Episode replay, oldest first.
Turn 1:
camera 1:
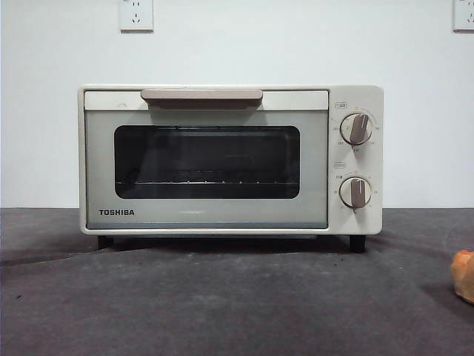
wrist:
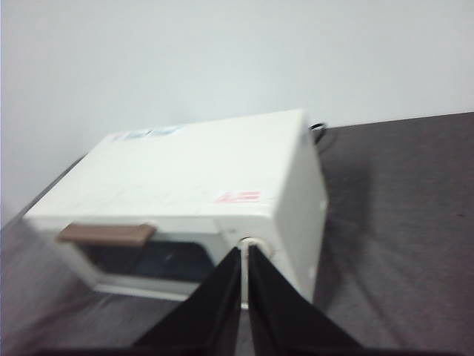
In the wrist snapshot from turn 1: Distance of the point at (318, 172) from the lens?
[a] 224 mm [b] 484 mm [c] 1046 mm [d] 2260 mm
b
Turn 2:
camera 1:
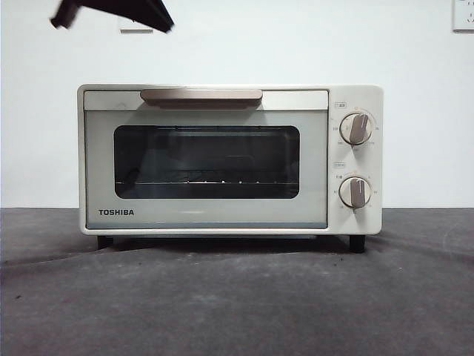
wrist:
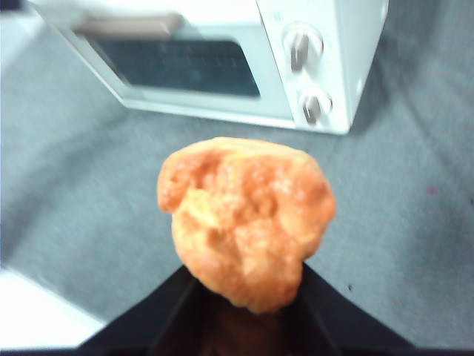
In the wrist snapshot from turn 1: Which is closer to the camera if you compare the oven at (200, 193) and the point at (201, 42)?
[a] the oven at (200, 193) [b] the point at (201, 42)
a
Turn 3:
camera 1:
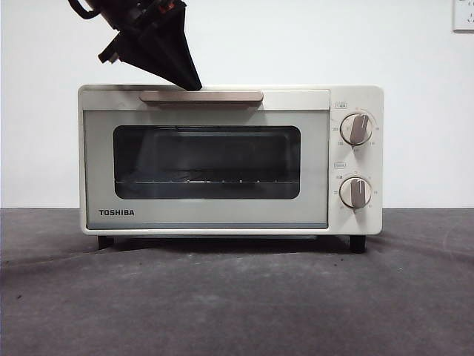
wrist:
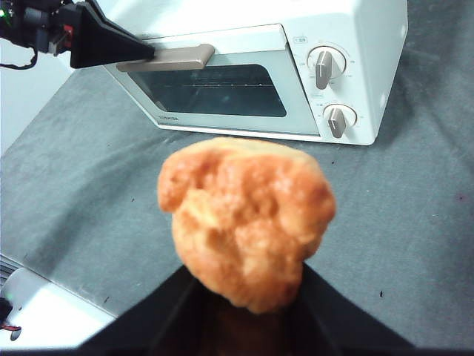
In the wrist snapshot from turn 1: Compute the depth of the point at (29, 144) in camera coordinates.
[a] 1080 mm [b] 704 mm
a
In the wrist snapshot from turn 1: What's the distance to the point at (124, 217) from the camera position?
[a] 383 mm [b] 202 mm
a
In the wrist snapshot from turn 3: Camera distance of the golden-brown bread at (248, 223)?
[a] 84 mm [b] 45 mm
a
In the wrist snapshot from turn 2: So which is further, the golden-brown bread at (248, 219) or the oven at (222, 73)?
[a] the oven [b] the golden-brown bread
a
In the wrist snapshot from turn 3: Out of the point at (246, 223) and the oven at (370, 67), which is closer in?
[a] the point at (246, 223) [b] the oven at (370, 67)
a
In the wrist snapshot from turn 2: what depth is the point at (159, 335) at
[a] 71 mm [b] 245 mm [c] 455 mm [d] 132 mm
a
